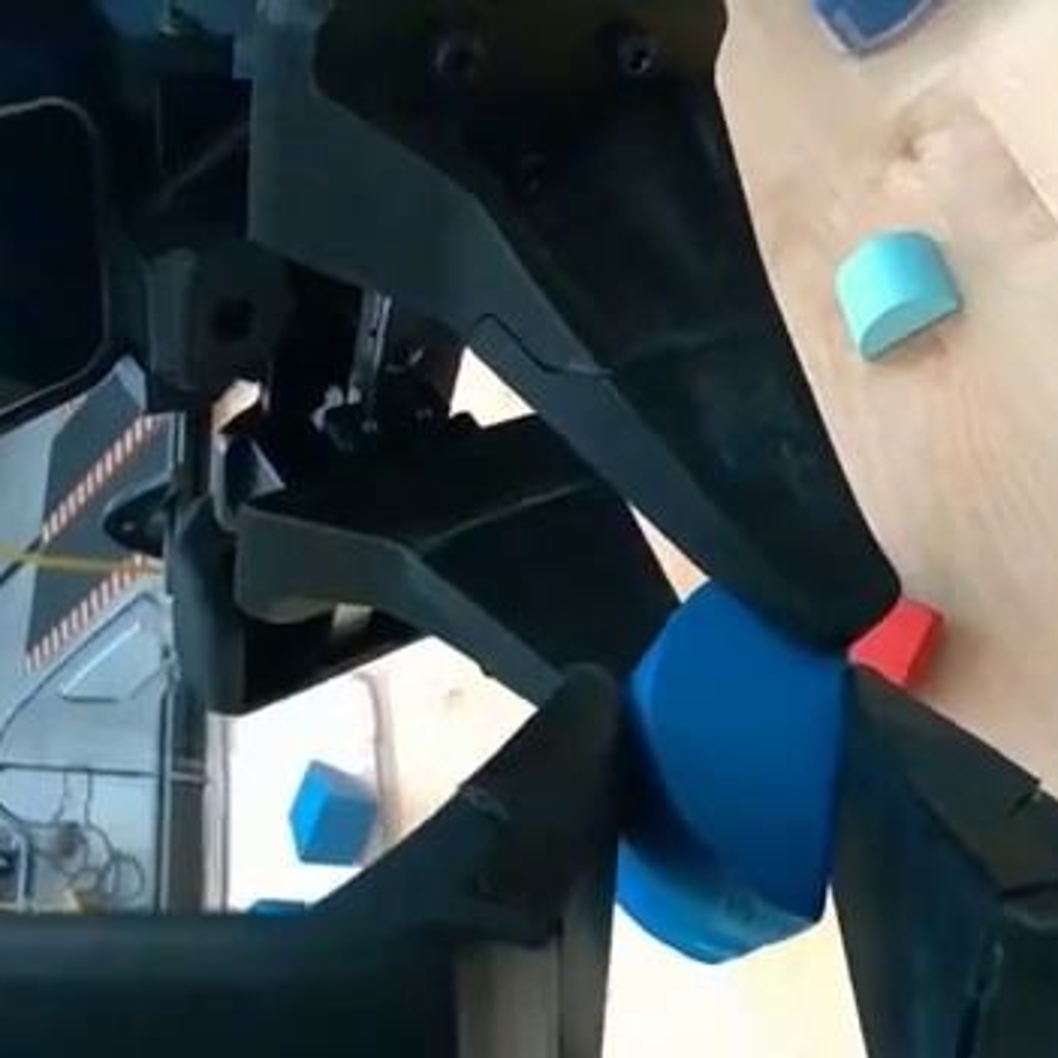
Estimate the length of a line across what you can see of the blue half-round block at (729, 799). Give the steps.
Real size: about 3.6 cm
Edge pixels: (719, 961), (743, 606)
Apparent size = sqrt((743 - 719)^2 + (961 - 606)^2) = 356 px
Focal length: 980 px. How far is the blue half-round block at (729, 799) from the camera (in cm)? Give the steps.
Depth = focal length * real size / apparent size = 980 * 3.6 / 356 = 9.9 cm
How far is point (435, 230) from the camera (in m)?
0.10
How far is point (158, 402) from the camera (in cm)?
15.2
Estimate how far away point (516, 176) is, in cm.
11.4
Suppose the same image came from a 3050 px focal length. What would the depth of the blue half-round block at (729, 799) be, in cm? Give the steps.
Depth = focal length * real size / apparent size = 3050 * 3.6 / 356 = 30.8 cm
